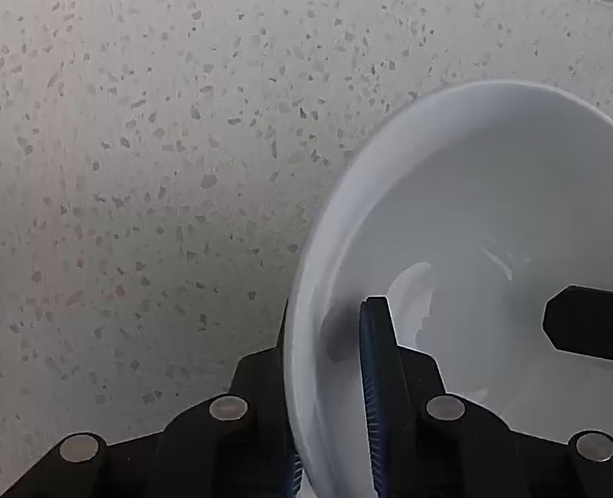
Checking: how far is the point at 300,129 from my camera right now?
16.8 centimeters
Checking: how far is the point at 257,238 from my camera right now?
16.1 centimeters
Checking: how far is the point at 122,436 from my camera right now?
14.3 centimeters
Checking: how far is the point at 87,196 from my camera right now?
15.0 centimeters
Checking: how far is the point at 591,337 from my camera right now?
12.1 centimeters
